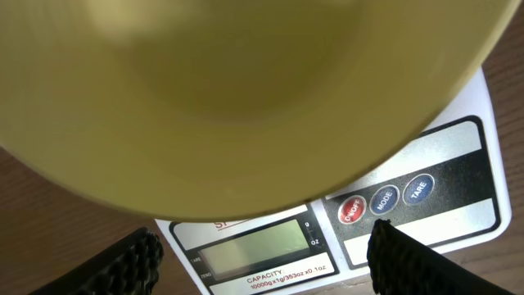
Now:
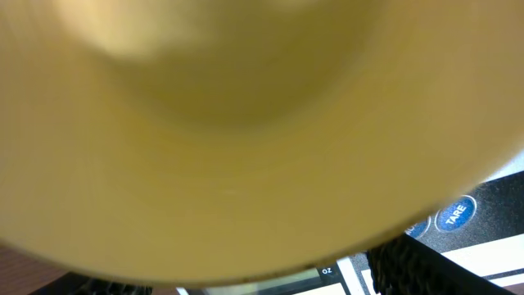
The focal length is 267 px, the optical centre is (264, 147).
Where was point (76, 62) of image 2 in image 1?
[108, 63]
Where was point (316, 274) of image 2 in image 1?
[306, 246]
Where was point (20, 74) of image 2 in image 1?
[70, 73]
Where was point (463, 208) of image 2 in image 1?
[424, 184]
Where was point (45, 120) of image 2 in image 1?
[93, 110]
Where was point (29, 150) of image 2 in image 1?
[87, 133]
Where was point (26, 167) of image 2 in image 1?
[88, 145]
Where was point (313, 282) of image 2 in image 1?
[303, 252]
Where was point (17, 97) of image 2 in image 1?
[70, 91]
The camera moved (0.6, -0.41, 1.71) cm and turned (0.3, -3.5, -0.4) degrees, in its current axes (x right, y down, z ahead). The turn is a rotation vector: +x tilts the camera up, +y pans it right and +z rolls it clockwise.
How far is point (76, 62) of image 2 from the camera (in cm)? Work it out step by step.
Same point in image 1: (108, 63)
Lens distortion: small
With the camera's turn undone = (108, 63) rotated by (-0.3, 3.5, 0.4) degrees = (130, 66)
Parallax in x = 130 - 76 = 54 px
Pixels from centre = 130 - 264 = -134 px
Depth = (focal length · move right - pixels from centre · move ahead) / parallax = (267 · 0.6 - (-134) · 1.71) / 54 = (160.2 - (-229.14)) / 54 = 389.34 / 54 = 7.2 cm
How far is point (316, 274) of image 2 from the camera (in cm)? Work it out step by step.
Same point in image 1: (306, 246)
Lens distortion: small
With the camera's turn undone = (306, 246) rotated by (-0.3, 3.5, 0.4) degrees = (322, 249)
Parallax in y = 249 - 274 = -25 px
Pixels from centre = 249 - 147 = 102 px
Depth = (focal length · move down - pixels from centre · move ahead) / parallax = (267 · (-0.41) - 102 · 1.71) / (-25) = (-109.47 - 174.42) / (-25) = -283.89 / (-25) = 11.4 cm
